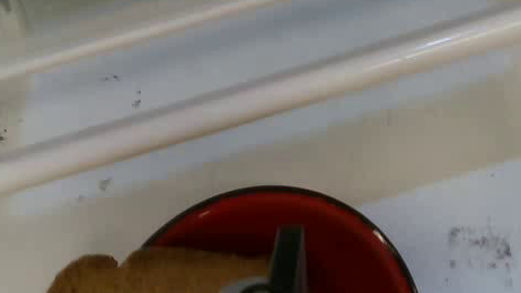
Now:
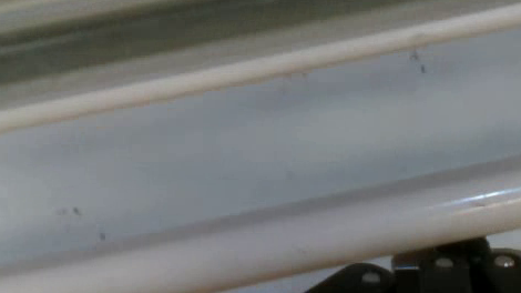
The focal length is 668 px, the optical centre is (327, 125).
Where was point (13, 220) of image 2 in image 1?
[68, 88]
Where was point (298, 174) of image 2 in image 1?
[281, 36]
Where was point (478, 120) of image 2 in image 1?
out of view
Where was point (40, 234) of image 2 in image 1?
[91, 96]
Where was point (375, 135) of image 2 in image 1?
[336, 3]
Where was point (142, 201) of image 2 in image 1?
[165, 66]
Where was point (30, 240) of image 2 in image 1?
[84, 100]
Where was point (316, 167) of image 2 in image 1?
[294, 30]
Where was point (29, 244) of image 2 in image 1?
[84, 103]
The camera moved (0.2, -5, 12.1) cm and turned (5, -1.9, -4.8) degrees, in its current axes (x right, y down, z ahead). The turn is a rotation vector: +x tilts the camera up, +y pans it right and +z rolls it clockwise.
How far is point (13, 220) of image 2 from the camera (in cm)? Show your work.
Same point in image 1: (68, 88)
Lens distortion: small
Without the rotation = (68, 88) rotated by (-5, 1.9, 4.8) degrees = (95, 126)
Parallax in y = 126 − 220 = -94 px
Pixels from centre = 126 − 125 = 1 px
Depth = (focal length × move down − pixels from centre × move ahead) ÷ parallax = (668 × (-5) − 1 × 12.1) ÷ (-94) = (-3340 − 12.1) ÷ (-94) = -3352.1 ÷ (-94) = 35.7 cm
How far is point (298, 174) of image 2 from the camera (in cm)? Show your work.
Same point in image 1: (281, 36)
Lens distortion: small
Without the rotation = (281, 36) rotated by (-5, 1.9, 4.8) degrees = (309, 92)
Parallax in y = 92 − 174 = -82 px
Pixels from centre = 92 − 125 = -33 px
Depth = (focal length × move down − pixels from centre × move ahead) ÷ parallax = (668 × (-5) − (-33) × 12.1) ÷ (-82) = (-3340 − (-399.3)) ÷ (-82) = -2940.7 ÷ (-82) = 35.9 cm
